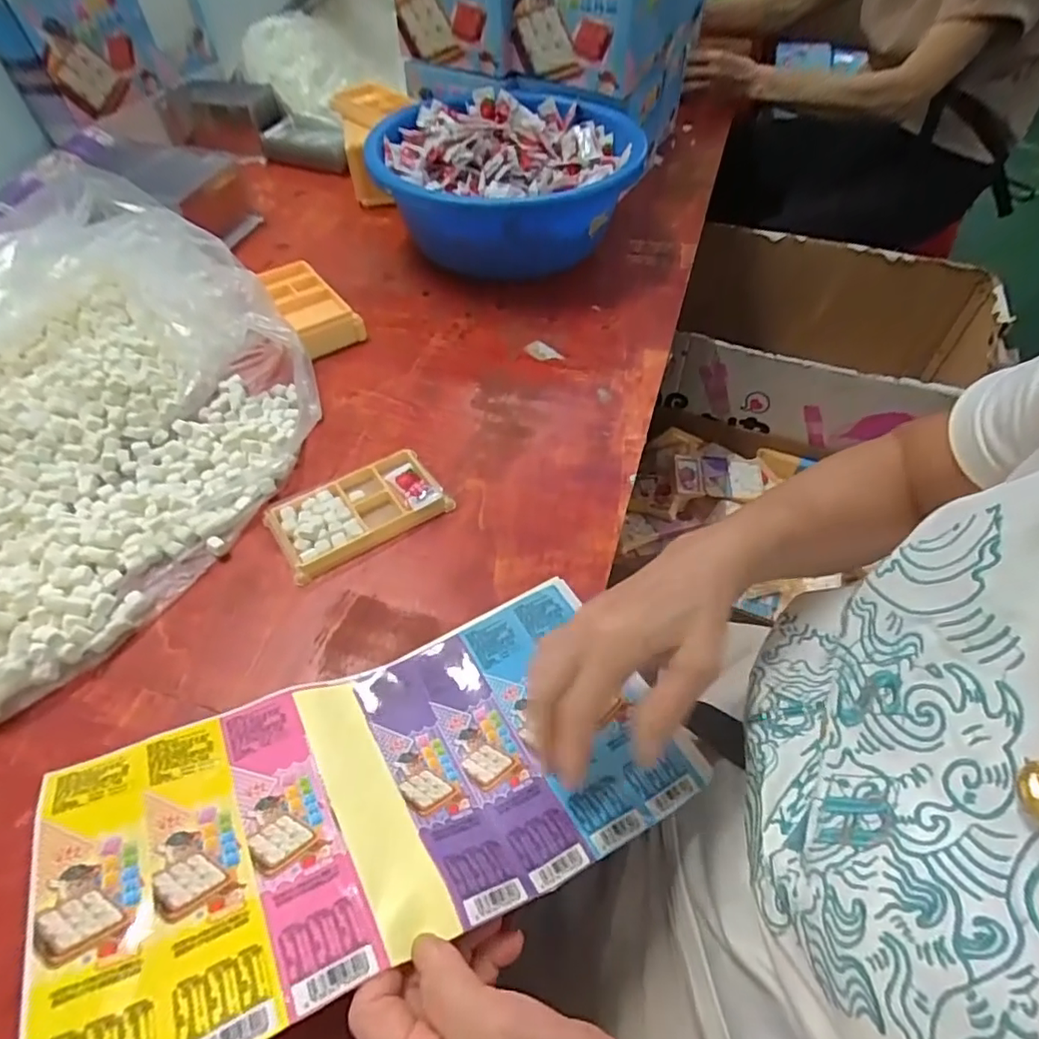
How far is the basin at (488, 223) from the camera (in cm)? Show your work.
Edge pixels: (363, 164), (645, 164)
Actual size ≈ 35.0 cm
Size in pixels = 645 - 363 = 282 px
Focal length ≈ 590 px
Distance = focal length · actual size / size in pixels = 590 · 35.0 / 282 = 73.2 cm
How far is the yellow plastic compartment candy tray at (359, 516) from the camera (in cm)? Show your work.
Edge pixels: (279, 548), (429, 472)
Actual size ≈ 14.0 cm
Size in pixels = √((429 - 279)² + (548 - 472)²) = 168 px
Distance = focal length · actual size / size in pixels = 590 · 14.0 / 168 = 49.2 cm
